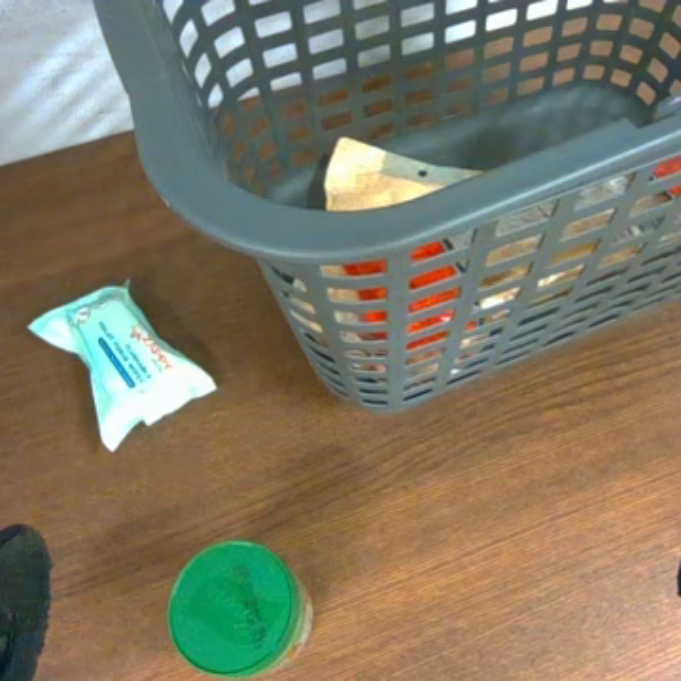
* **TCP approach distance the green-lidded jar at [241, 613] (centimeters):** 15.0
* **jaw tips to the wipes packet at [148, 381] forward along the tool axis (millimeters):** 312
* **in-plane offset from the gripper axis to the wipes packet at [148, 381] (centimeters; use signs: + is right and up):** [-17.1, -14.7]
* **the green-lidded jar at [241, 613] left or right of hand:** left
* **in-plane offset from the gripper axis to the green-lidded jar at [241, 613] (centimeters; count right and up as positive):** [-7.5, -19.3]
